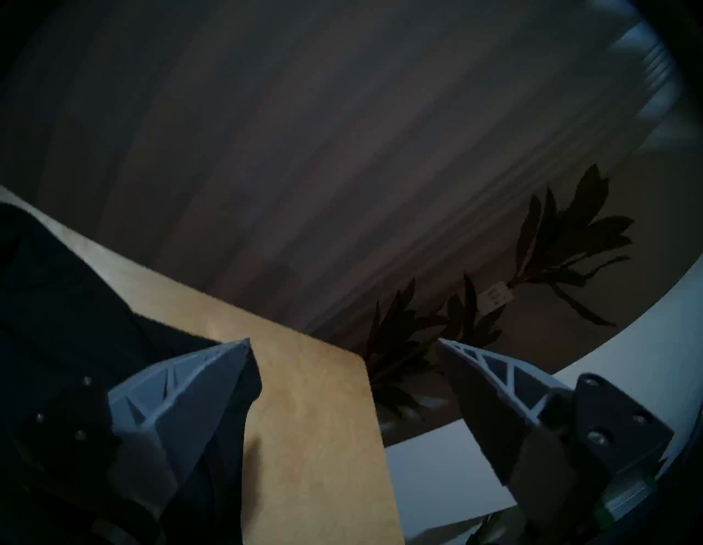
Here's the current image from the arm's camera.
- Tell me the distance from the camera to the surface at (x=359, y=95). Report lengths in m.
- About 0.66m
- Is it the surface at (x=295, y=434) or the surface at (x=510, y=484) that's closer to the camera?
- The surface at (x=510, y=484)
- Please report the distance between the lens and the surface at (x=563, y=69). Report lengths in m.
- About 0.64m
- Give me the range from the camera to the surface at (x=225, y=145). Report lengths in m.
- About 0.70m
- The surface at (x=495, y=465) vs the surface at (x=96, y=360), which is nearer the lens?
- The surface at (x=495, y=465)
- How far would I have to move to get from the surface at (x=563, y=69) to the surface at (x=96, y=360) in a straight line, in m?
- About 1.24m
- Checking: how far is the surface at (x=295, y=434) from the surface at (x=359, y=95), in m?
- About 0.75m
